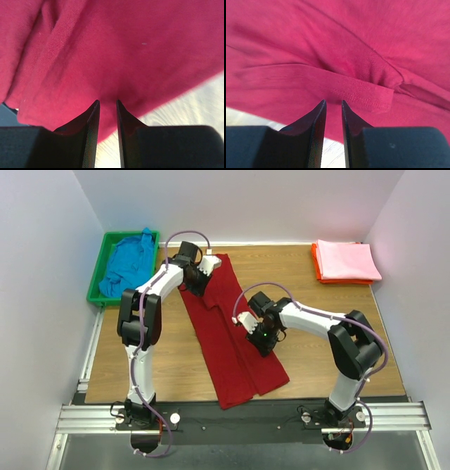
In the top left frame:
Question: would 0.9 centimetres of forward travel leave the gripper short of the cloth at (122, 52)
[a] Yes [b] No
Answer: [a]

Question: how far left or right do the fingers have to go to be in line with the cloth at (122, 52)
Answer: Right: 1.5 centimetres

